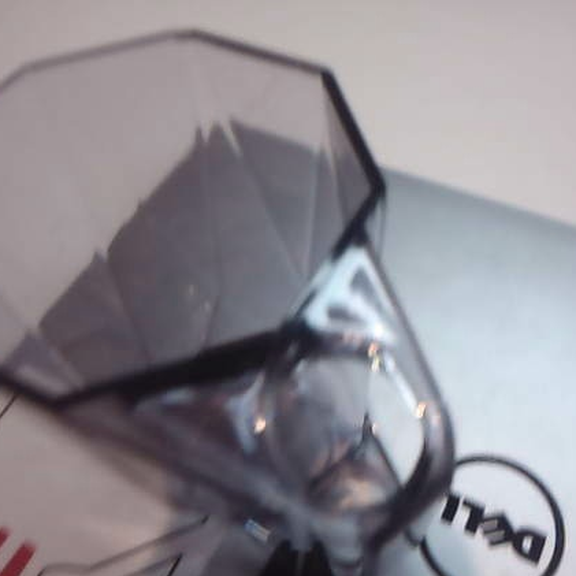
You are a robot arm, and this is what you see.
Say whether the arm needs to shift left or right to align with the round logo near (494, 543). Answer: Right
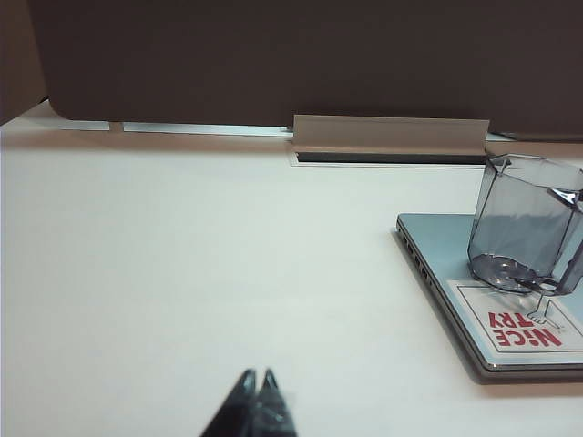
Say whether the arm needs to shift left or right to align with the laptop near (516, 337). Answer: Right
